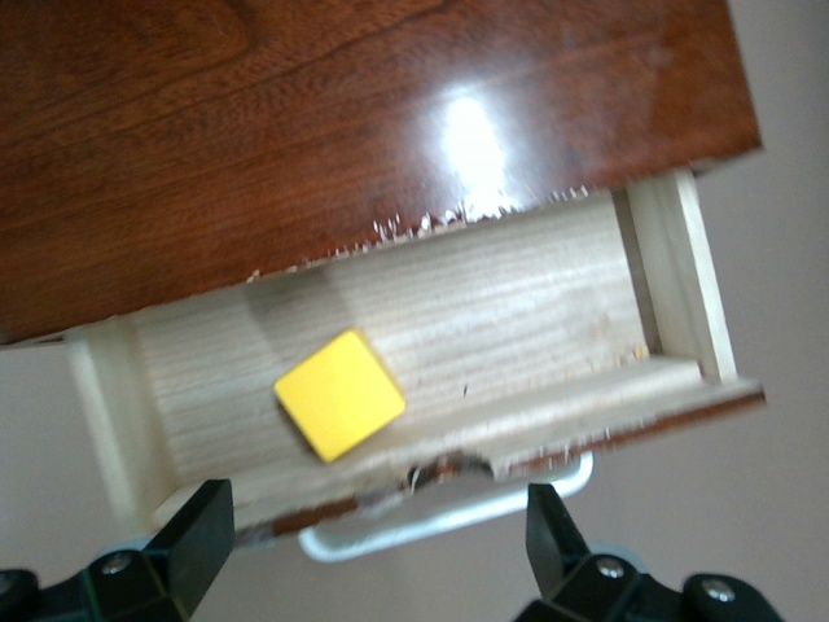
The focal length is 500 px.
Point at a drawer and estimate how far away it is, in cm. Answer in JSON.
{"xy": [557, 331], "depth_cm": 30.3}
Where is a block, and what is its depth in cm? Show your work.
Location: (341, 395)
Endpoints: (297, 426), (383, 365)
Apparent size = sqrt((383 - 297)^2 + (426 - 365)^2) = 105 px
Physical size ≈ 5.1 cm
Depth = focal length * physical size / apparent size = 500 * 5.1 / 105 = 24.3 cm
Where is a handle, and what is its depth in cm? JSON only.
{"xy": [355, 537], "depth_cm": 27.0}
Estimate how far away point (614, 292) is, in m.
0.305
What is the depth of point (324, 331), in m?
0.295
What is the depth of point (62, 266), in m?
0.202
